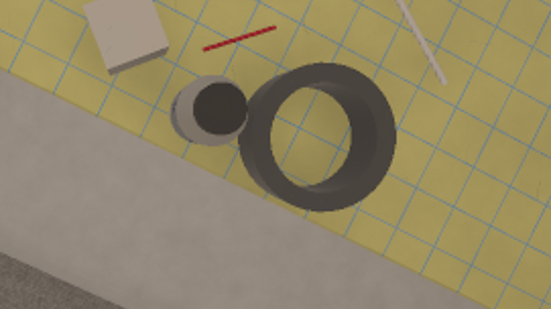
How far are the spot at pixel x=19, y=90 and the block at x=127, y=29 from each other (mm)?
877
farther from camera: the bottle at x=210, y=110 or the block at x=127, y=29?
block
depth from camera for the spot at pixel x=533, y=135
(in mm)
497
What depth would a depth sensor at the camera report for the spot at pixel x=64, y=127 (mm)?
1154
